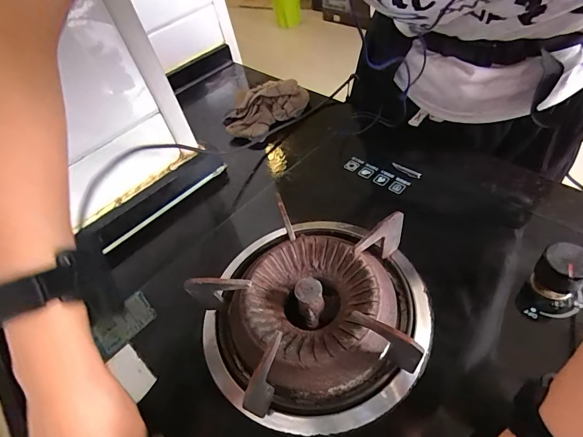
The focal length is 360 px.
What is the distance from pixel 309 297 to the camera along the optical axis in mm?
317

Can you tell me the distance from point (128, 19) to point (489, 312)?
621 millimetres

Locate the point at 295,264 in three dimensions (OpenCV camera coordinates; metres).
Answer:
(0.004, 0.046, 0.361)

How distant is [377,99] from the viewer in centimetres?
55.2

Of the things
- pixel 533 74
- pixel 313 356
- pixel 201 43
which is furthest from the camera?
pixel 201 43

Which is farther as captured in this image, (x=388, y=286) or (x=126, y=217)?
(x=126, y=217)

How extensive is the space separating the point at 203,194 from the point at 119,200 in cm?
11.1

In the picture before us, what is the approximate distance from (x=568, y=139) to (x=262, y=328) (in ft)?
1.405

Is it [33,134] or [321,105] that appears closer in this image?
[33,134]

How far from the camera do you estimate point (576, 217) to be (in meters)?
0.377

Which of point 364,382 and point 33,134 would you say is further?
point 364,382

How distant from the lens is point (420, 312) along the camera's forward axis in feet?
1.074

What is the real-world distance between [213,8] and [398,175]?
51.5cm

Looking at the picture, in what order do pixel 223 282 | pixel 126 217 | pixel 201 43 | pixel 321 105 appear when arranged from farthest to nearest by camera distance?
pixel 201 43, pixel 321 105, pixel 126 217, pixel 223 282

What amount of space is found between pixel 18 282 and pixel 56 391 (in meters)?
0.068

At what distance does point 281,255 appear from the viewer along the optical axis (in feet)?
1.179

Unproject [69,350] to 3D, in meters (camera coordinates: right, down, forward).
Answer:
(-0.132, 0.079, 0.217)

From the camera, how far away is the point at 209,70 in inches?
29.09

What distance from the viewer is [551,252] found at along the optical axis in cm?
29.9

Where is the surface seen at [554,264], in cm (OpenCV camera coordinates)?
(21.9, 3.9, 29.2)

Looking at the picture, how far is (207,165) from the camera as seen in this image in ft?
1.690

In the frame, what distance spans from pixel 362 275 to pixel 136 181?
1.065ft

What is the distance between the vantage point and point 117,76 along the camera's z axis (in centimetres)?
77.2
